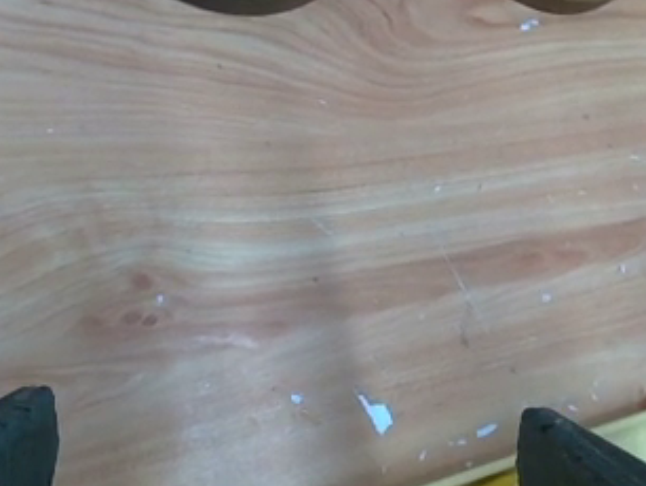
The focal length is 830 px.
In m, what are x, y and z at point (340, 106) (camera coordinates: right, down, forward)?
(0.006, -0.044, 0.276)

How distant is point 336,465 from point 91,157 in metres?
0.12

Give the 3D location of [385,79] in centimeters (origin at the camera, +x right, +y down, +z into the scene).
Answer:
(2.1, -5.5, 28.6)

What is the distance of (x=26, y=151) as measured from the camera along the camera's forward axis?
9.00 inches

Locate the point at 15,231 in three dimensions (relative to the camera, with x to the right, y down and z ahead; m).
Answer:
(-0.084, -0.003, 0.223)

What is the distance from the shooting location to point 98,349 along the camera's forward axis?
0.23 metres

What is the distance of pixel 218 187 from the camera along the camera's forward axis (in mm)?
252

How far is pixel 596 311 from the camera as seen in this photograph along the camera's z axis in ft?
1.00

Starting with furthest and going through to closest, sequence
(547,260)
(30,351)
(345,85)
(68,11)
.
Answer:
(547,260), (345,85), (68,11), (30,351)

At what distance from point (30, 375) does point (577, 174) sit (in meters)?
0.21

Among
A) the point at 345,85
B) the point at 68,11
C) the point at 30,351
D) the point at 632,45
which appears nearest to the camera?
the point at 30,351

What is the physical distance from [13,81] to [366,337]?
12.9cm

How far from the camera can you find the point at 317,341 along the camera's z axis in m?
0.26

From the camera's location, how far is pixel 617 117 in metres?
0.33

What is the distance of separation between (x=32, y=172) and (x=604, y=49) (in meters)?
0.23

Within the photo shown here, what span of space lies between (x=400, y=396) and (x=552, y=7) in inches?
6.33

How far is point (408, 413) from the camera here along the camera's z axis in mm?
264

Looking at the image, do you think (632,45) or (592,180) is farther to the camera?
(632,45)

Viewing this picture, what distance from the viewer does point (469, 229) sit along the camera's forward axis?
28.9 centimetres

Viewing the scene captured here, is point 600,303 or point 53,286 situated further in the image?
point 600,303

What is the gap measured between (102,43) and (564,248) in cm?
17.5

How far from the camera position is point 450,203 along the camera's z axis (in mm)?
287

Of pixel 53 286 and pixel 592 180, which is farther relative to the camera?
pixel 592 180
